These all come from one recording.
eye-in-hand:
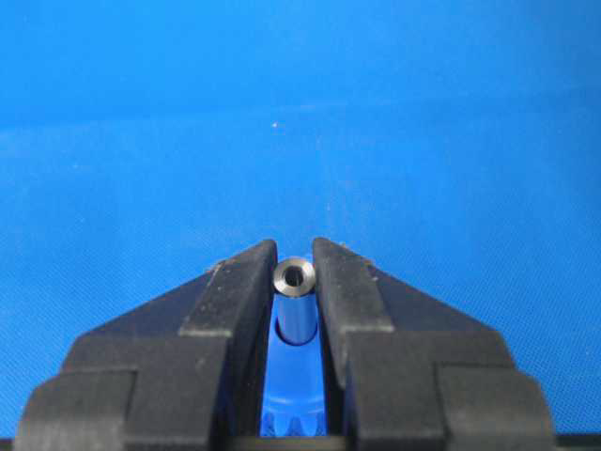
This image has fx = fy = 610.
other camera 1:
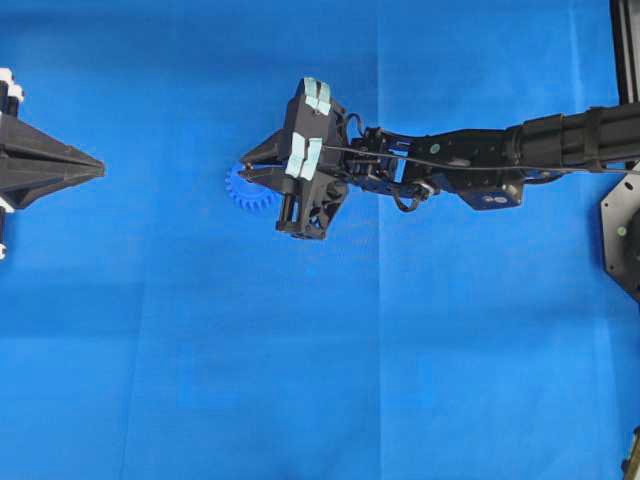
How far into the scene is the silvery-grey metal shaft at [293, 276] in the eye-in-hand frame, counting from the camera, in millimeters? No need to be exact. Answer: 133 mm
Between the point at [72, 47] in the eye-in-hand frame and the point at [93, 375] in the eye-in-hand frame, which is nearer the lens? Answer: the point at [93, 375] in the eye-in-hand frame
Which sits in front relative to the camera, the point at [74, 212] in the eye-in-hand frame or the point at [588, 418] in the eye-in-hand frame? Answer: the point at [588, 418] in the eye-in-hand frame
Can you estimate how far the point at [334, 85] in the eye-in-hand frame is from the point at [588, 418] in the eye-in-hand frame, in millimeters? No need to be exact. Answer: 178 mm
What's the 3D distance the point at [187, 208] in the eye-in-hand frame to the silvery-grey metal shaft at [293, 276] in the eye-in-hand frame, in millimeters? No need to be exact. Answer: 137 mm
